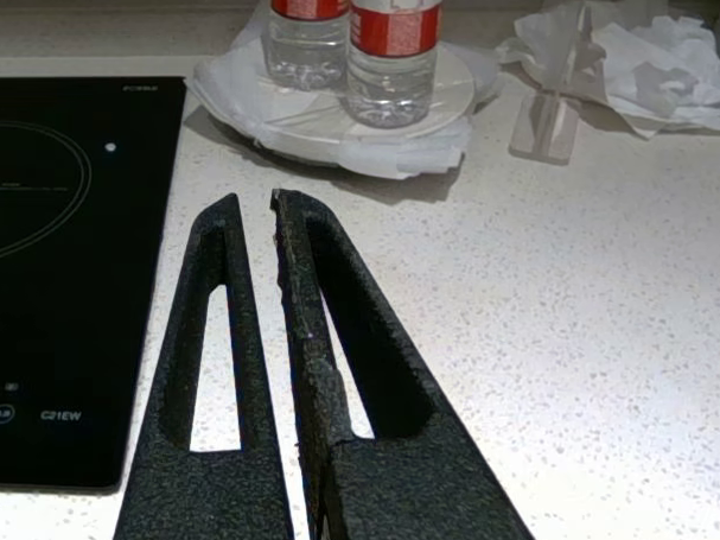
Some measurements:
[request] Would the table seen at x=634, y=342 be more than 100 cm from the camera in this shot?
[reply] No
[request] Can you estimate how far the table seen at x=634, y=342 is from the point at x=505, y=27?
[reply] Estimated: 37 cm.
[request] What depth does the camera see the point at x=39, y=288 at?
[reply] 45 cm.
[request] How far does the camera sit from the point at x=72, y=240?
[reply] The camera is 49 cm from the point at x=72, y=240.
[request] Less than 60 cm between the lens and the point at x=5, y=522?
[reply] Yes
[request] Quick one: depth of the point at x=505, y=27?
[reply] The camera is 74 cm from the point at x=505, y=27.
